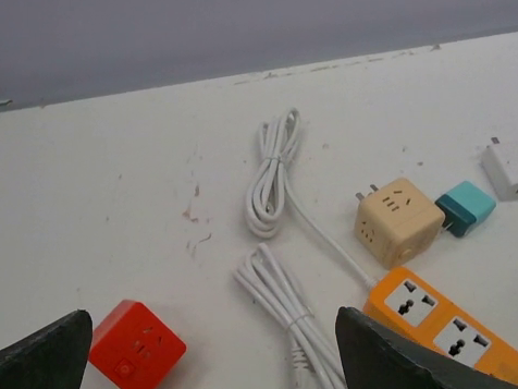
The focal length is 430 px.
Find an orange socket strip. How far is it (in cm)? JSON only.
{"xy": [403, 302], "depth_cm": 36.2}
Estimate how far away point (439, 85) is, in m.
0.54
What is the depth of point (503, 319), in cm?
37.4
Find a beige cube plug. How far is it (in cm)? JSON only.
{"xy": [398, 220], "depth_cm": 37.6}
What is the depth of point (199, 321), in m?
0.41
